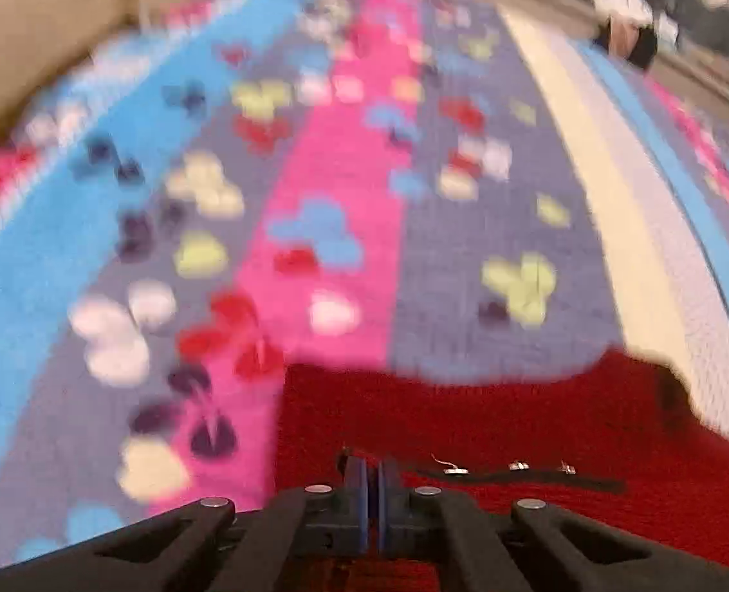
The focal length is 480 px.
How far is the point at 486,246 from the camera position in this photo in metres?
0.40

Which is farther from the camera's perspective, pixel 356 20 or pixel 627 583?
pixel 356 20

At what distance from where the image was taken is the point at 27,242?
0.964ft

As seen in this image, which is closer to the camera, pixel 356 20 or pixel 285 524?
pixel 285 524

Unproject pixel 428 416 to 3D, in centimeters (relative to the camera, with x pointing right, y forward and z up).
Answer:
(3.5, 25.4, -6.5)

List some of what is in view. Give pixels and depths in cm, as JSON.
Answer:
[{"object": "red knit garment", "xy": [547, 434], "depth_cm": 27.0}, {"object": "bed", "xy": [64, 280], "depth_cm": 28.5}]

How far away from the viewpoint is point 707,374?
1.230 ft

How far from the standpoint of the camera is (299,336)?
11.93 inches

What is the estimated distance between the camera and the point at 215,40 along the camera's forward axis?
22.09 inches

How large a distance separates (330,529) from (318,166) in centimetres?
37.2

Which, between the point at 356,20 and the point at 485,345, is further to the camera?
the point at 356,20

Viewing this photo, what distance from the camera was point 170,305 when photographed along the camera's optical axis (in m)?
0.29

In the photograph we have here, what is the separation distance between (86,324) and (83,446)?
8.3 cm

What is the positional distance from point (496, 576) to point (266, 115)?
1.564ft

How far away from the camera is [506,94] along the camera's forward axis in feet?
2.12

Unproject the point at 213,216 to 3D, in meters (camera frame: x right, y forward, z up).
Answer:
(-0.116, 0.355, 0.063)

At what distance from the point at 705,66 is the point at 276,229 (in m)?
2.04

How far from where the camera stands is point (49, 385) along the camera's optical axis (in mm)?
237
